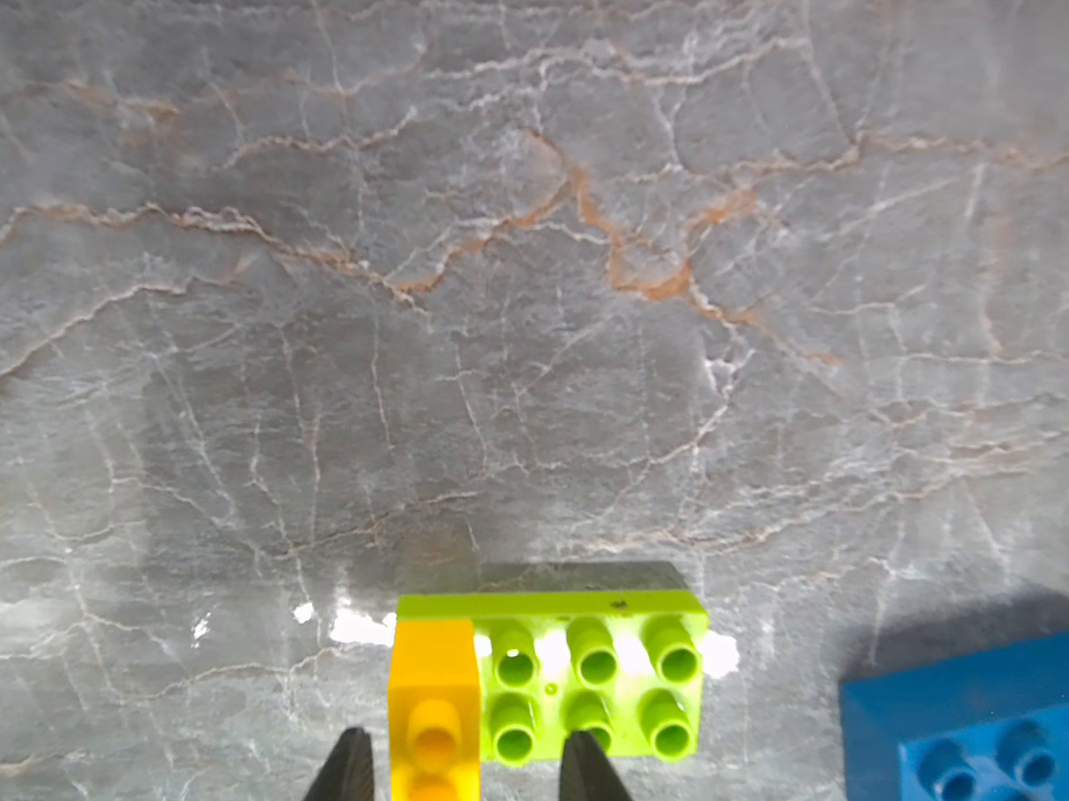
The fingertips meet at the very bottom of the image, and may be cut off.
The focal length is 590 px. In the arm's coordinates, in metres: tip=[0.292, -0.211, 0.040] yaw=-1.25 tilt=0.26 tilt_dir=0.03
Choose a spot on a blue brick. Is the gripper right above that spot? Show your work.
Blue brick: pixel (1009, 714)
Spot straight below the gripper: (459, 766)
Error right in the image ≈ 0.110 m
Error up in the image ≈ -0.007 m (measured parallel to the ground, though from here the point appears above the landing spot)
Image right, in the arm's axes = (cos(yaw), sin(yaw)) = (cos(-1.25), sin(-1.25)) = (0.315, -0.949)
Image up, in the arm's axes = (-sin(yaw), cos(yaw)) = (0.949, 0.315)
Move = error right × image right + error up × image up = 0.110 × (0.315, -0.949) + (-0.007) × (0.949, 0.315) = (0.028, -0.107) m
Goal = tip + move = (0.292, -0.211) + (0.028, -0.107) = (0.320, -0.318) m
Distance to move = √(0.028² + (-0.107)²) = 0.111 m
Lined up (within 0.02 m)? 0.111 ≥ 0.02, so no
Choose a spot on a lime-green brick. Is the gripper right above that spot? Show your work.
Lime-green brick: pixel (587, 660)
Spot straight below the gripper: (459, 766)
Error right in the image ≈ 0.027 m
Error up in the image ≈ 0.004 m
Image right, in the arm's axes = (cos(yaw), sin(yaw)) = (cos(-1.25), sin(-1.25)) = (0.315, -0.949)
Image up, in the arm's axes = (-sin(yaw), cos(yaw)) = (0.949, 0.315)
Move = error right × image right + error up × image up = 0.027 × (0.315, -0.949) + 0.004 × (0.949, 0.315) = (0.012, -0.024) m
Goal = tip + move = (0.292, -0.211) + (0.012, -0.024) = (0.304, -0.235) m
Distance to move = √(0.012² + (-0.024)²) = 0.027 m
Lined up (within 0.02 m)? 0.027 ≥ 0.02, so no
